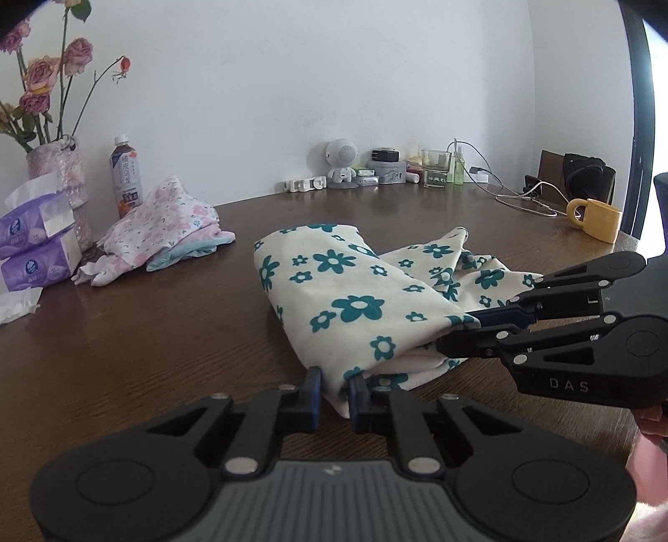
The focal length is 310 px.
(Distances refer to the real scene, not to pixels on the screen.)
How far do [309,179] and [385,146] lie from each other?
29.8cm

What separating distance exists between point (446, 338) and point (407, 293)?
0.04 meters

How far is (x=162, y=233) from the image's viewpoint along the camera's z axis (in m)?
0.38

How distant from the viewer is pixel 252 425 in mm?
76

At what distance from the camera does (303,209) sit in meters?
0.59

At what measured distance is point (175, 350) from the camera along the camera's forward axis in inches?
9.02

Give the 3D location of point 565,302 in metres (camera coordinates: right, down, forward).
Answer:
(0.143, 0.000, 0.153)

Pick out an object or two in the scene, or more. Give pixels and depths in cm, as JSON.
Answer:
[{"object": "floral garment", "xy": [347, 300], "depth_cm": 18.8}]

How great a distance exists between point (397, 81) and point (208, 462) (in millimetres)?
1033

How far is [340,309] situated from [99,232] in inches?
25.86

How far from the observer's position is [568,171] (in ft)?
3.20

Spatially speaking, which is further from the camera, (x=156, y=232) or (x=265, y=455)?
(x=156, y=232)

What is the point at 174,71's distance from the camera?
1.557 feet

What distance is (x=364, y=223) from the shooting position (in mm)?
496

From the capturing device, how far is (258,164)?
69.5 centimetres

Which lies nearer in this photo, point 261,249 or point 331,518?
point 331,518

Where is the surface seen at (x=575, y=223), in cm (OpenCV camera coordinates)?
(55.7, -18.3, 54.2)

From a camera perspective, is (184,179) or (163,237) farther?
(184,179)
